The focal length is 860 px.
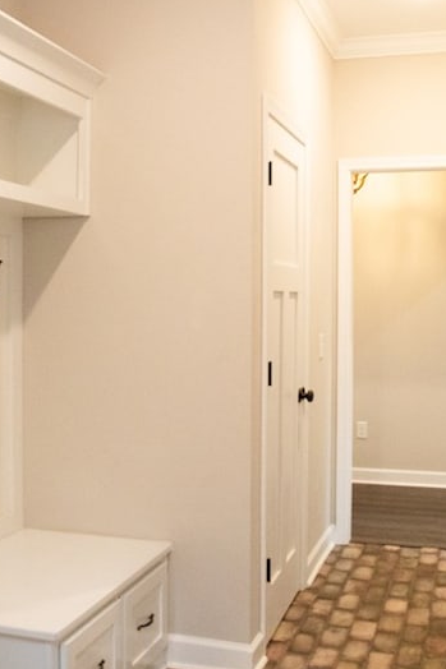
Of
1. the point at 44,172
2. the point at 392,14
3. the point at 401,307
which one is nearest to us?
the point at 44,172

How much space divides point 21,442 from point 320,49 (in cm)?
234

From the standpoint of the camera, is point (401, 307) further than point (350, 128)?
Yes

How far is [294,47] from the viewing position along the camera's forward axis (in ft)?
11.5

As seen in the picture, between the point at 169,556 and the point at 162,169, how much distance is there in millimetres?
1354

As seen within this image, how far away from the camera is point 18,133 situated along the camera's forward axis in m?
3.04

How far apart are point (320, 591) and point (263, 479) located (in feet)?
3.25

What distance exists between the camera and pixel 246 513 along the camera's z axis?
9.72ft

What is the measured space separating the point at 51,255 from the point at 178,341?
1.89ft

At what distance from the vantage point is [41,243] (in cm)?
312

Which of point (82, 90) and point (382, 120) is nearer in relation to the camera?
point (82, 90)

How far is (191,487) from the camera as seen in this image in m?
3.01

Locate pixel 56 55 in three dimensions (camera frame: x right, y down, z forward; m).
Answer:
(-0.54, -0.90, 2.73)

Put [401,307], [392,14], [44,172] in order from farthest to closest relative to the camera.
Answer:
[401,307], [392,14], [44,172]

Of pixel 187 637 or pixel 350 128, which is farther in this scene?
pixel 350 128

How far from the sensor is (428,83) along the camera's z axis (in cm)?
437

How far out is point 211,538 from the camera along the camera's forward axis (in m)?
3.00

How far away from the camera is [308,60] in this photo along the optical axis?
3808 mm

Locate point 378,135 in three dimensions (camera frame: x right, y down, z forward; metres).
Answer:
(0.82, -1.04, 4.45)

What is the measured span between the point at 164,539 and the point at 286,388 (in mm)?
816

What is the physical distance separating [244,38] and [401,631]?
2.31 metres

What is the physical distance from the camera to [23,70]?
259 cm

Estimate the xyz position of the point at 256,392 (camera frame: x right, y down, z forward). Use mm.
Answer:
(115, 200, 2989)
